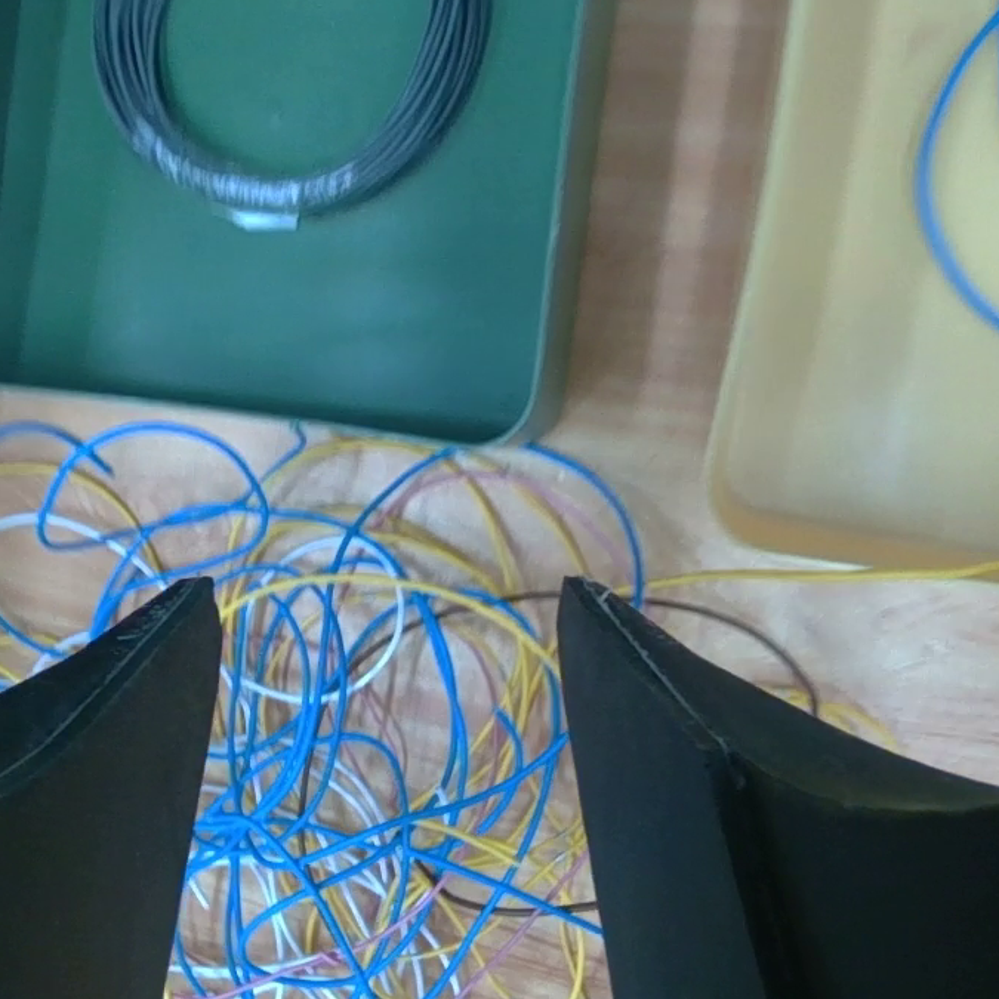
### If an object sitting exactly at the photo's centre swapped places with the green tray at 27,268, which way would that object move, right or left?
Left

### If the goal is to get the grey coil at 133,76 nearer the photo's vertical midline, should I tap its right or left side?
Left

